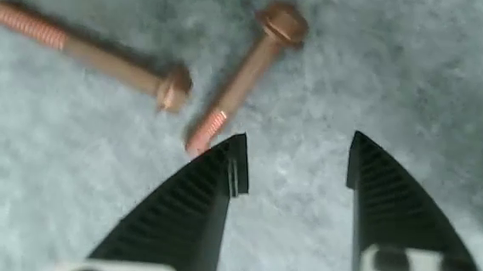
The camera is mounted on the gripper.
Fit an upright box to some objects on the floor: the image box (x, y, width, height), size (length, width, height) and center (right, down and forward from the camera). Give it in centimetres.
1. copper bolt: [186, 1, 122, 155]; [7.6, 1.7, 1.5]; [-0.2, -2.0, 15.1] cm

